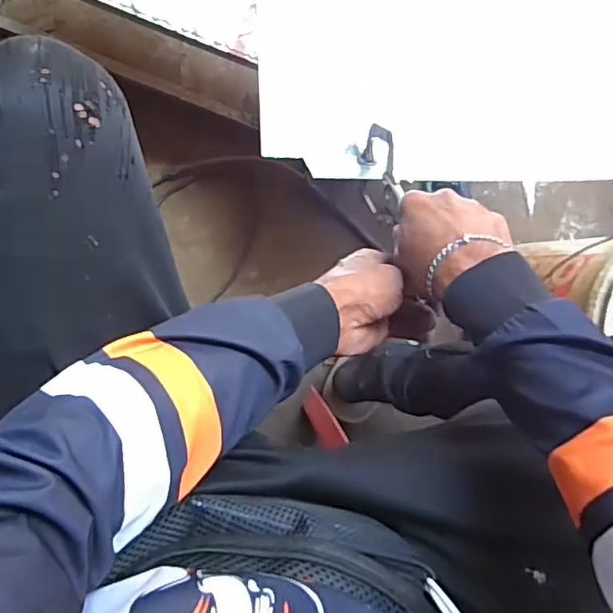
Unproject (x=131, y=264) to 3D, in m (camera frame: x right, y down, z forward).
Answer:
(-0.114, -0.028, 0.349)

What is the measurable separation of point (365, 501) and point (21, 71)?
366 millimetres

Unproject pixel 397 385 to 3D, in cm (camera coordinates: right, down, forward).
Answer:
(11.0, 9.2, 78.5)

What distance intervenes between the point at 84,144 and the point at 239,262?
61.3 centimetres

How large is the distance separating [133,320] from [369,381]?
0.507 meters

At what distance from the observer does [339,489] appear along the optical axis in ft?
1.409

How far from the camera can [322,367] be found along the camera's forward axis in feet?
3.258

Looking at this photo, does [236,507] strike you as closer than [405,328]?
Yes

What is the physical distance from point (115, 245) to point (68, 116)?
3.31 inches

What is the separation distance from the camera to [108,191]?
32.8cm

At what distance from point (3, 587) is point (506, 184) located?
3.332 feet

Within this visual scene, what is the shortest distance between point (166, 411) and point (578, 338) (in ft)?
0.798

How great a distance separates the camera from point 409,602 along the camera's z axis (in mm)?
375

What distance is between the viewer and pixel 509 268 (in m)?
0.415

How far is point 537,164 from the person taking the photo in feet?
3.446

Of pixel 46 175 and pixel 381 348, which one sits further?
pixel 381 348

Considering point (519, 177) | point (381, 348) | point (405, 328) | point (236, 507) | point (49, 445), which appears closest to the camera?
point (49, 445)

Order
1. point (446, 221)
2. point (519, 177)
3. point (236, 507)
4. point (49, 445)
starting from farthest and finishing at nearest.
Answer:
point (519, 177) → point (446, 221) → point (236, 507) → point (49, 445)

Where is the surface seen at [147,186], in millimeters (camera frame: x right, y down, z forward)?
(-109, -82, 360)

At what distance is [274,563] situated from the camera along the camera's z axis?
14.13 inches

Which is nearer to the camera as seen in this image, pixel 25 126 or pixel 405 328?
pixel 25 126

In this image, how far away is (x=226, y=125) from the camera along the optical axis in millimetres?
911

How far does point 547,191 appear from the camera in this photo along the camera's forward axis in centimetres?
107.1
